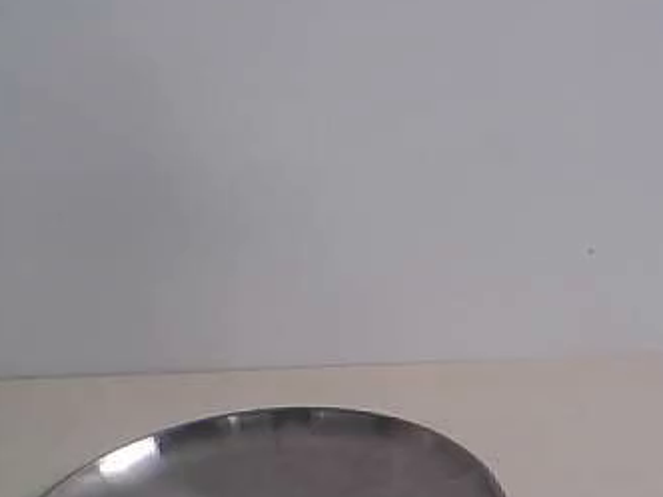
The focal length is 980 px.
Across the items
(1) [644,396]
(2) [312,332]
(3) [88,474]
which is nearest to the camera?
(3) [88,474]

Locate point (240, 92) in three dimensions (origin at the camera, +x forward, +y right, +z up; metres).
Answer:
(0.634, -0.057, 0.098)

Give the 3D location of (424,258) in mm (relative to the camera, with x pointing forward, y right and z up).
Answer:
(669, 63, -7)

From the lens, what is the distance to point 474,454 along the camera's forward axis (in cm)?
56.6

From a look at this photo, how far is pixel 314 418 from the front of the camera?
0.594 metres

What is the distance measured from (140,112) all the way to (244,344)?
177 mm

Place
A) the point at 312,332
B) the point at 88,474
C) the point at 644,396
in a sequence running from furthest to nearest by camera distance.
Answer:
the point at 312,332 → the point at 644,396 → the point at 88,474

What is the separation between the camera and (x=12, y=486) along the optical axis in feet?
1.894

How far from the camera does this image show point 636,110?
2.042 ft

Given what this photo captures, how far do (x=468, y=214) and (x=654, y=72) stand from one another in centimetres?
14.5

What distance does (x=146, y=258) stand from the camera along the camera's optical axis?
68.2cm

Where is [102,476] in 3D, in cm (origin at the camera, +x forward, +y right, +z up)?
(55.4, -12.8, -12.8)

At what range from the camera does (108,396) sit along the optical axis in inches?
26.91

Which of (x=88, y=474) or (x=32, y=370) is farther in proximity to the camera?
(x=32, y=370)

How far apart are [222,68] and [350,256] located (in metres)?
0.149

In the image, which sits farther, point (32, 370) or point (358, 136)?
point (32, 370)

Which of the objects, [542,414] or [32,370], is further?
[32,370]

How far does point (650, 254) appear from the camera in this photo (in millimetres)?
657

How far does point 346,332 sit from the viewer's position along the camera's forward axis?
69.3 centimetres

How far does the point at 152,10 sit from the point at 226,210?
0.134 m

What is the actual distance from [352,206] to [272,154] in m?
0.063

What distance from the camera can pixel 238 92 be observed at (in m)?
0.634

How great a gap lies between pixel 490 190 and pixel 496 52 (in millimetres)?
89
